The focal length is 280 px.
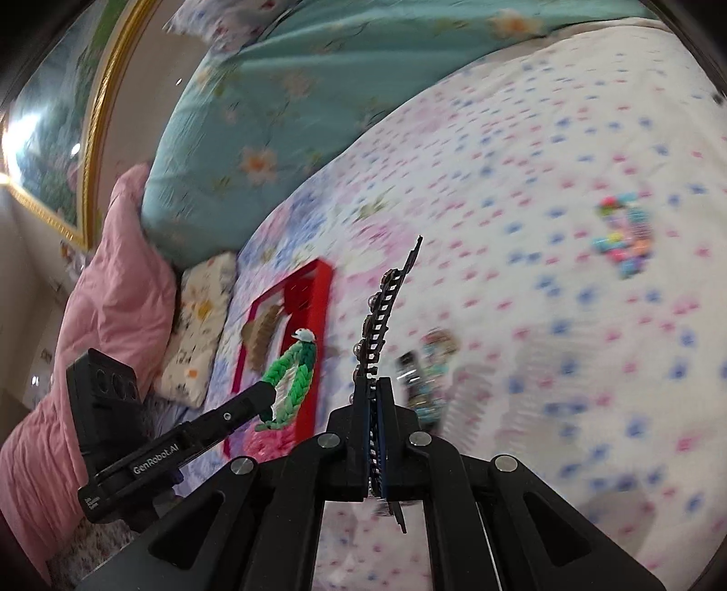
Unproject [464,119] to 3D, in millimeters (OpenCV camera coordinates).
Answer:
(136, -274, 315)

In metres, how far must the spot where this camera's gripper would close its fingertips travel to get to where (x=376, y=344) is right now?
0.022

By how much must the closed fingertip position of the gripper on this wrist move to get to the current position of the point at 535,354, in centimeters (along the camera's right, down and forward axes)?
(10.3, -1.0, 2.2)

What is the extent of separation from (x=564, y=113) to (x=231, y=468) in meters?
0.374

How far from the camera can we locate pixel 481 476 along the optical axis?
6.6 centimetres

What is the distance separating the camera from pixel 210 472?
16.91 inches

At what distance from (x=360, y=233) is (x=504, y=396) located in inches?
11.72

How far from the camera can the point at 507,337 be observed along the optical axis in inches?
6.86

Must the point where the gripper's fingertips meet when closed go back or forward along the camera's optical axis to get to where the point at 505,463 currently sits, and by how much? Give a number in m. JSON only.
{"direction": "back", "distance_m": 0.065}

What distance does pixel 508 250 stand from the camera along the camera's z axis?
20.3 cm

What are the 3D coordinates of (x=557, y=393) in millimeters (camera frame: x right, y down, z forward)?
(109, 48, 130)

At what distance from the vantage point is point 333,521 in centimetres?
21.9

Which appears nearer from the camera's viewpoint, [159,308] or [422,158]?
[422,158]

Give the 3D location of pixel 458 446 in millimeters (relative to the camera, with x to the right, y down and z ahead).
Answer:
(63, 96, 175)

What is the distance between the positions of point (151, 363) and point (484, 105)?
0.904 meters

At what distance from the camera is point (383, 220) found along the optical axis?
1.213 ft

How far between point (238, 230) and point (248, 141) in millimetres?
262

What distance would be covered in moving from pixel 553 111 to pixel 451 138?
0.506 feet

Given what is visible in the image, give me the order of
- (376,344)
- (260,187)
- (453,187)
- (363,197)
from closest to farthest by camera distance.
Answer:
(376,344), (453,187), (363,197), (260,187)

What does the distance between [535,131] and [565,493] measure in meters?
0.317

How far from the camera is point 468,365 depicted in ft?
0.642

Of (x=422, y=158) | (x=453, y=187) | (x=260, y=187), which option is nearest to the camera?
(x=453, y=187)

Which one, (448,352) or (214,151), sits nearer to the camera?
(448,352)

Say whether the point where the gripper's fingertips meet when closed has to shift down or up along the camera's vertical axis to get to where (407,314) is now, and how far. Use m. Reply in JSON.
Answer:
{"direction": "up", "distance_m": 0.034}

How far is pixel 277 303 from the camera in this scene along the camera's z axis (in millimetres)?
482

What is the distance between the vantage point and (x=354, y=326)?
0.313 m

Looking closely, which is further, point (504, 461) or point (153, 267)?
point (153, 267)
